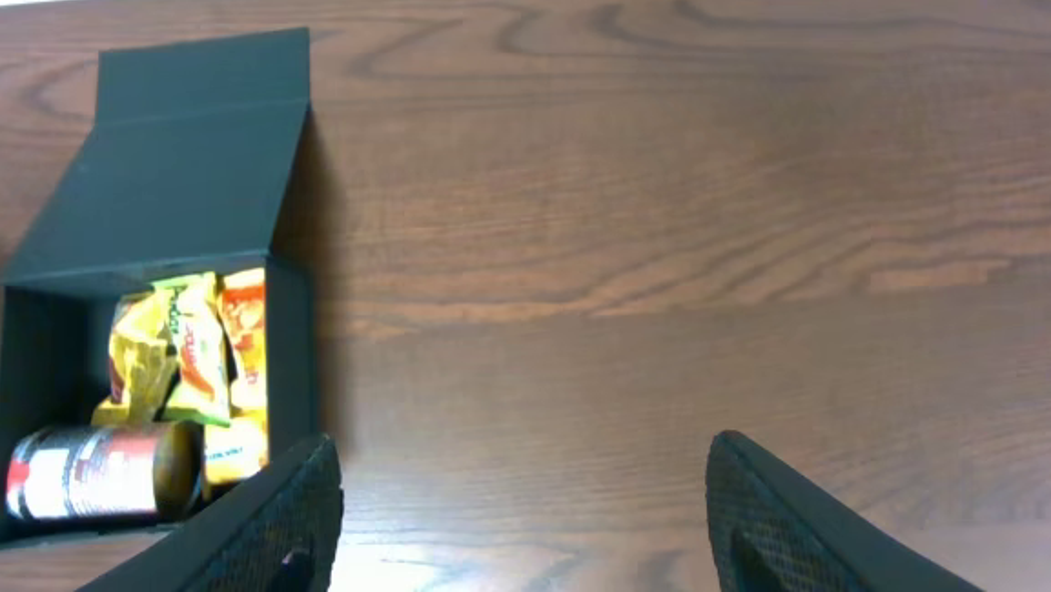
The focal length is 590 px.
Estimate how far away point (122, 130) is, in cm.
52.9
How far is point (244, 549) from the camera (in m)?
0.07
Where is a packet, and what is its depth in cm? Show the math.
Position in the image: (199, 399)
Edge pixels: (188, 276), (196, 420)
Span in pixels = sqrt((196 - 188)**2 + (420 - 276)**2) = 144 px
Physical span ~ 10.9 cm
Distance from the camera = focal length * physical span / span in pixels = 590 * 10.9 / 144 = 44.7 cm
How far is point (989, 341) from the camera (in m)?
0.47
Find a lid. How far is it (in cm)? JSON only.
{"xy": [166, 199], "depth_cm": 46.3}
